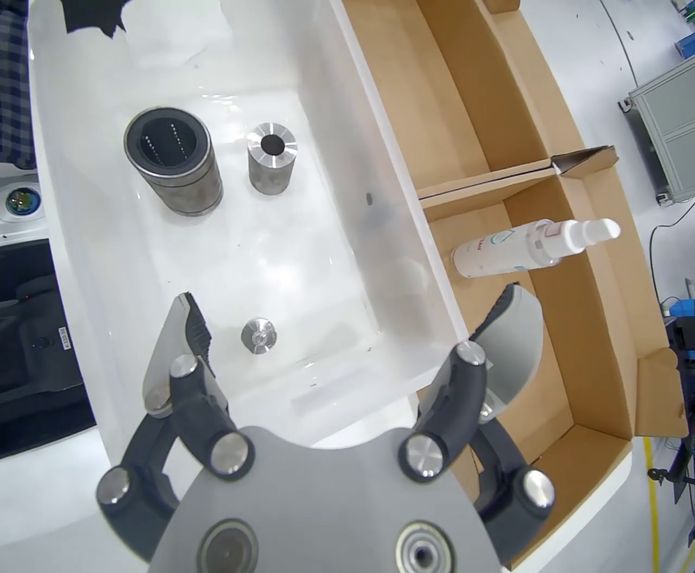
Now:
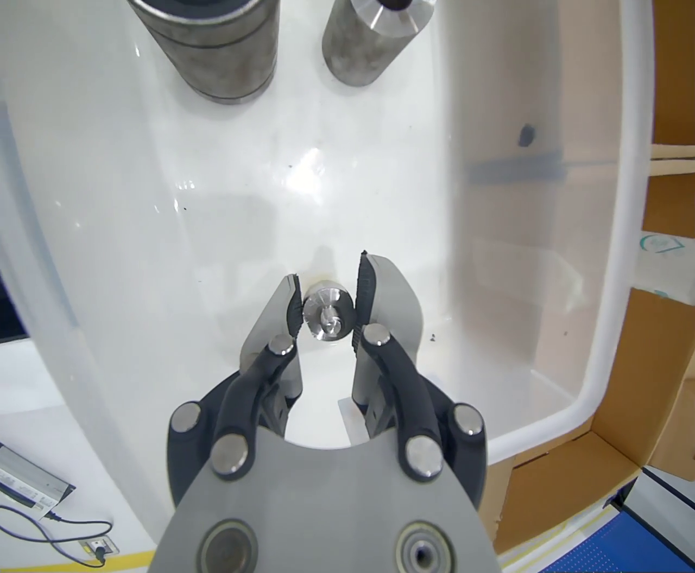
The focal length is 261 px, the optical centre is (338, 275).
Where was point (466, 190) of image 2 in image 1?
[359, 239]
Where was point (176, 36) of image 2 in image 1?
[162, 183]
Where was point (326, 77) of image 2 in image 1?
[254, 192]
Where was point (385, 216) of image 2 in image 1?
[310, 268]
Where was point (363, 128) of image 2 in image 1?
[283, 217]
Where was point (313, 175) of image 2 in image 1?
[254, 249]
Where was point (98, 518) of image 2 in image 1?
out of view
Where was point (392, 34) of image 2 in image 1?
[277, 166]
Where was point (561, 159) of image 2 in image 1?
[386, 205]
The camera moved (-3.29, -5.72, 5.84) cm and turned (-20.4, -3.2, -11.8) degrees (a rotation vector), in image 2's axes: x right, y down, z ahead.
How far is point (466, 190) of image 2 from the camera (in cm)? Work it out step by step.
Match in image 1: (359, 239)
Lens distortion: small
Corrected for the turn = (359, 239) rotated by (20.4, 3.2, 11.8) degrees = (396, 143)
Shift in x = 396 - 466 = -70 px
Pixels from centre = 396 - 338 = 58 px
Depth = (focal length * move right - pixels from centre * move ahead) / shift = (261 * (-3.29) - 58 * 5.84) / (-70) = (-858.69 - 338.72) / (-70) = -1197.41 / (-70) = 17.1 cm
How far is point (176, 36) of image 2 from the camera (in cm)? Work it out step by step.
Match in image 1: (162, 183)
Lens distortion: too large to triangulate
Depth ~ 7.5 cm
